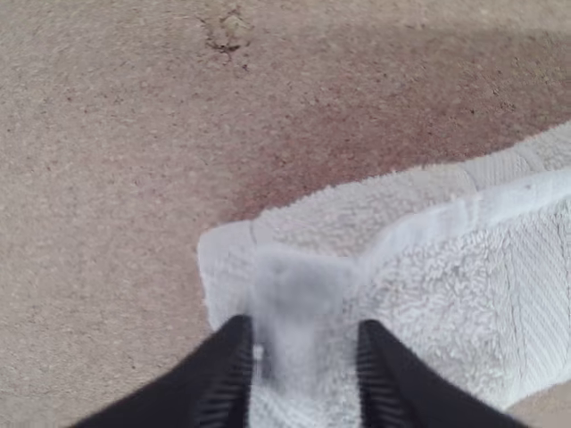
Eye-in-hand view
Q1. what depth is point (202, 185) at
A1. Somewhere near 13.0 cm.

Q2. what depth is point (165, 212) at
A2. Somewhere near 13.1 cm.

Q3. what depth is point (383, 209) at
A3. Somewhere near 12.9 cm.

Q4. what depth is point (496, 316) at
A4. Somewhere near 13.8 cm.

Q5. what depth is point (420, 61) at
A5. Somewhere near 12.8 cm.

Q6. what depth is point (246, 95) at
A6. Somewhere near 12.7 cm.

